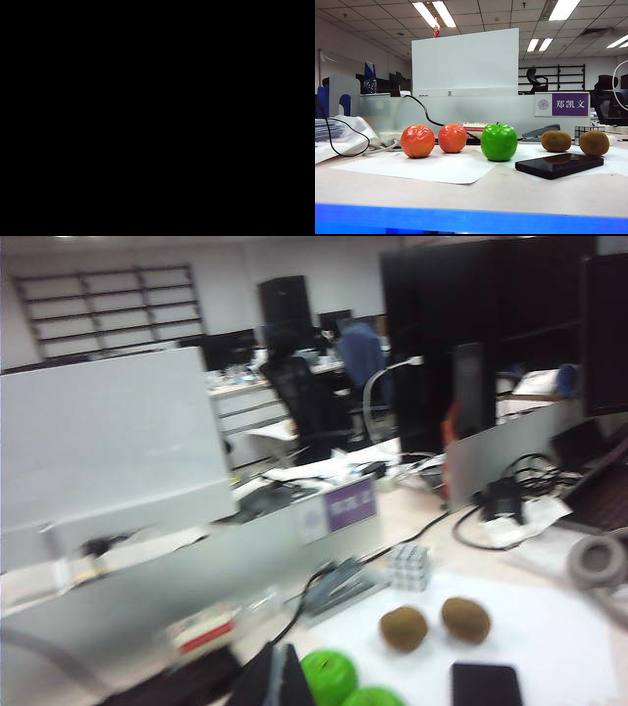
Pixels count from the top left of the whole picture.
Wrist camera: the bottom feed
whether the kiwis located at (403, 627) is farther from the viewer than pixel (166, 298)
no
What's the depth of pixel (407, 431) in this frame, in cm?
114.1 cm
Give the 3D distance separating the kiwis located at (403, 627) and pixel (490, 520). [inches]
15.9 in
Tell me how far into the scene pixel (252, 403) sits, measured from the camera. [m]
3.952 m
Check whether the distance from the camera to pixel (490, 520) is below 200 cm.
yes
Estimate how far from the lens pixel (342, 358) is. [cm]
344.5 cm
